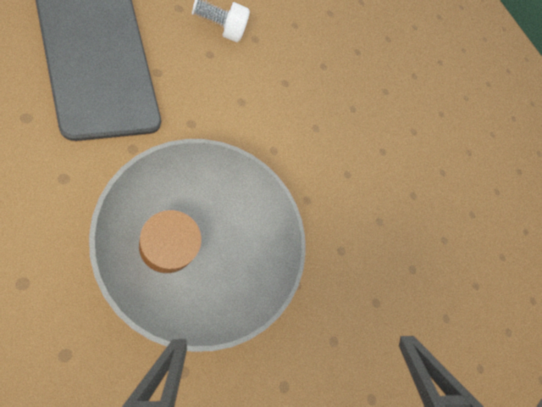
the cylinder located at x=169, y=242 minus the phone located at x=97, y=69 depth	-1.7 inches
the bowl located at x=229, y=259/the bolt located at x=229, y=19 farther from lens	the bolt
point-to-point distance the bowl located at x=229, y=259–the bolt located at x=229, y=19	8.3 inches
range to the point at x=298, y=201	13.3 inches
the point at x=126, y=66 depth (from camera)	12.2 inches
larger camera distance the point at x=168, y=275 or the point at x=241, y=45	the point at x=241, y=45
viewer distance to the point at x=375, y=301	13.1 inches
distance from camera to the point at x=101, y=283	9.1 inches
